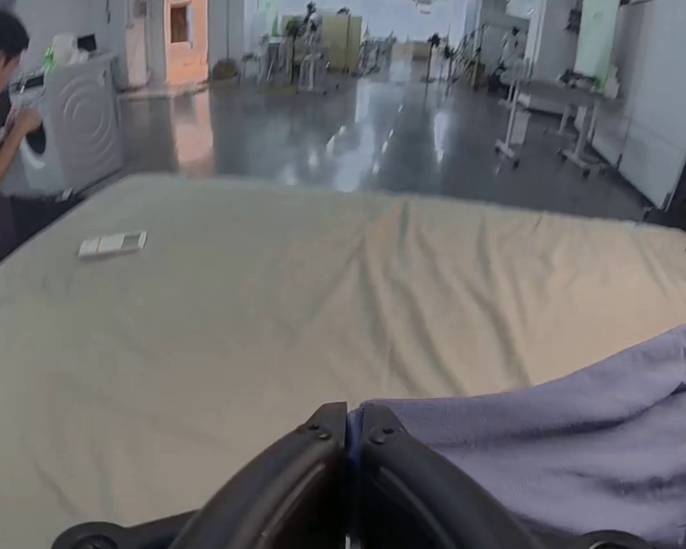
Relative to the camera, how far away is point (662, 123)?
2076 mm

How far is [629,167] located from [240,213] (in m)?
3.563

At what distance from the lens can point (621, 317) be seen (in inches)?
22.45

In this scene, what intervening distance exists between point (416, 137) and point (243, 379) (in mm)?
3319

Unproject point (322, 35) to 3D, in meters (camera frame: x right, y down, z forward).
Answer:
(-0.422, -4.295, 5.693)

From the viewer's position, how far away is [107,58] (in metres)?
1.876

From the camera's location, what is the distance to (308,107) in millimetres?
4303

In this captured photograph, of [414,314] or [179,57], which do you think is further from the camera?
[179,57]

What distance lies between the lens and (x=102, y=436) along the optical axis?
14.79 inches

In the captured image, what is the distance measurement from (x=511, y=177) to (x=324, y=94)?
11.267ft

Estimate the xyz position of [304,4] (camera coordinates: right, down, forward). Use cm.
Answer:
(-82.4, -511.0, 571.6)

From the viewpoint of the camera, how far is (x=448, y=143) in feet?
10.611

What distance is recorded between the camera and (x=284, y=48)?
5.636m

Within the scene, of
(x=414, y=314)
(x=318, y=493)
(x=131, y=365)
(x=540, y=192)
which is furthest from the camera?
(x=540, y=192)

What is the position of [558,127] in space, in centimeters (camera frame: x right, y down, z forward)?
(294.3, -198.3, 416.9)

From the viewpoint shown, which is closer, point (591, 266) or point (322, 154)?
point (591, 266)

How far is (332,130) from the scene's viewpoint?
347.0cm

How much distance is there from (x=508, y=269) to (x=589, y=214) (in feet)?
6.362

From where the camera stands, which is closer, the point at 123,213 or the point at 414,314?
the point at 414,314

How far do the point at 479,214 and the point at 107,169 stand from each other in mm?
2518

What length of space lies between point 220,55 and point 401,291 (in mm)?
7211

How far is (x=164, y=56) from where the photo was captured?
5977 millimetres

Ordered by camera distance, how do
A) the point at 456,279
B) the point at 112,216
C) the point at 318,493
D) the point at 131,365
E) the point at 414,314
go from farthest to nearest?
the point at 112,216
the point at 456,279
the point at 414,314
the point at 131,365
the point at 318,493
